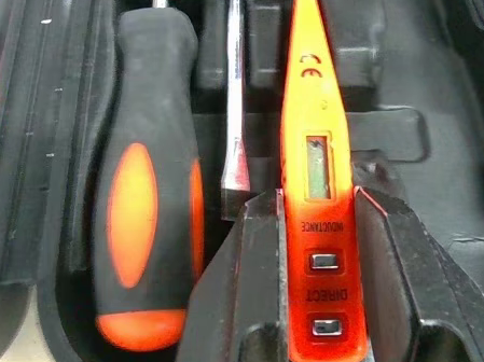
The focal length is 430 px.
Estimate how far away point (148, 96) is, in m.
0.109
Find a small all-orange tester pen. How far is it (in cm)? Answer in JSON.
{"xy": [314, 169], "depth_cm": 9.9}
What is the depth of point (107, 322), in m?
0.089
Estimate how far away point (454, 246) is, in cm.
12.5
